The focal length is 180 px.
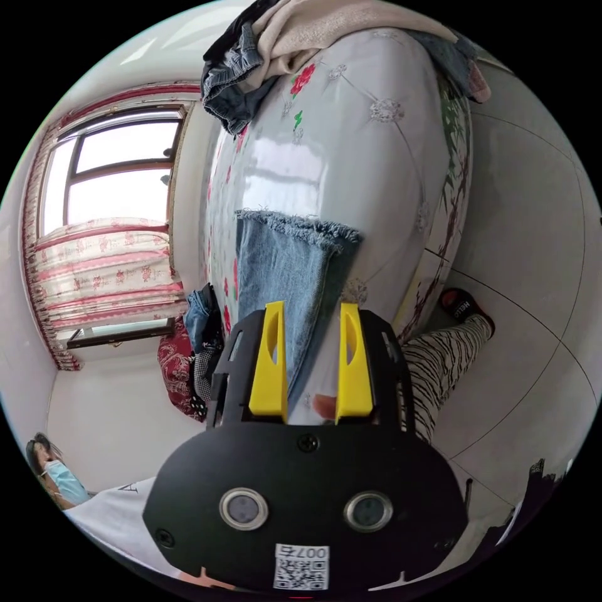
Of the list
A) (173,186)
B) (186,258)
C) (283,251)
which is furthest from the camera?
(186,258)

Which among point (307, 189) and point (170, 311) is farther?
point (170, 311)

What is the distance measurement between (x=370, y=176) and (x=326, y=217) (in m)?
0.083

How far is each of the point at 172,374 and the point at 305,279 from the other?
2.215 metres

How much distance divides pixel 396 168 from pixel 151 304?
2997mm

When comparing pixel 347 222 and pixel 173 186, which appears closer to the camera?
pixel 347 222

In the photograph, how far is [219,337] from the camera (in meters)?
1.357

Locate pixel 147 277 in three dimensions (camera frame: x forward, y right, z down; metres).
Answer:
(1.957, -2.288, -0.468)

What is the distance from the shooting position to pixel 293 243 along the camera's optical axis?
0.931ft

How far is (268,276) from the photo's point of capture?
0.394m

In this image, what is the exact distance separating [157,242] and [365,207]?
9.387ft

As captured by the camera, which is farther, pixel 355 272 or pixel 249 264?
pixel 249 264

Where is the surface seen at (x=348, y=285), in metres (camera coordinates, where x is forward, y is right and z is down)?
(0.238, 0.062, -0.033)

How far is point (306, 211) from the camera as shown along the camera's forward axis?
0.258 m

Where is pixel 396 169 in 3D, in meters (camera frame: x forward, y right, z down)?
(0.156, 0.111, -0.168)

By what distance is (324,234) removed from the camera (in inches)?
8.25

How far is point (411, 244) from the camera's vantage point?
21.4cm

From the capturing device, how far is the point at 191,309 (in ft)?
4.063

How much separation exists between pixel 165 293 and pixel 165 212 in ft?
3.865

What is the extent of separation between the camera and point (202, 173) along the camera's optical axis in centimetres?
173.4

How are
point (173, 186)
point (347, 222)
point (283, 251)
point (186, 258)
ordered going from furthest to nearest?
point (186, 258), point (173, 186), point (283, 251), point (347, 222)

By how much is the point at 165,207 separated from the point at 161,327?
168.1cm

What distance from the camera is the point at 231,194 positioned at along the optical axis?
709 millimetres
